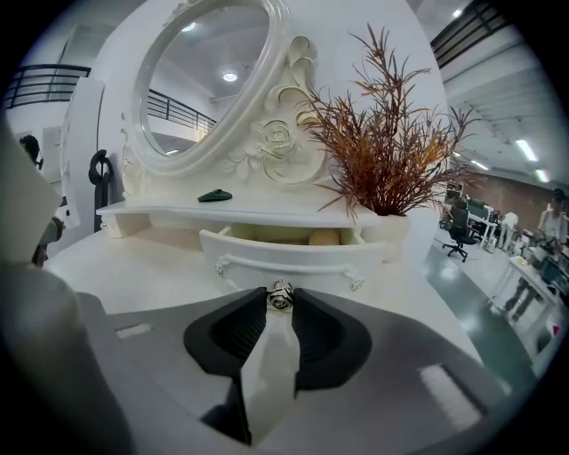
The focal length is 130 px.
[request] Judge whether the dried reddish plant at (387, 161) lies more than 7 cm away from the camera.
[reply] Yep
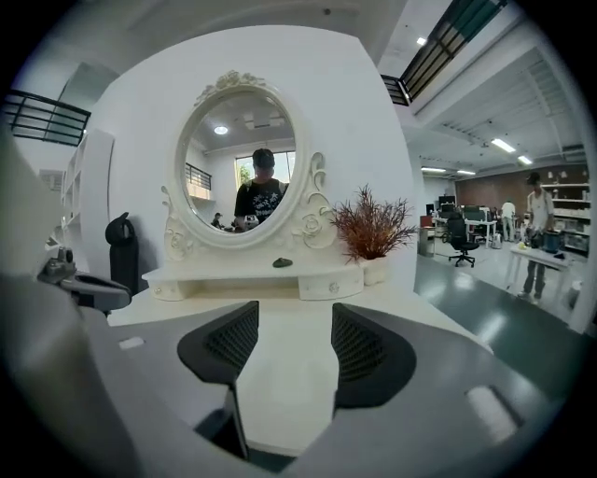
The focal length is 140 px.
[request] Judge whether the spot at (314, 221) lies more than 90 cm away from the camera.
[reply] Nope
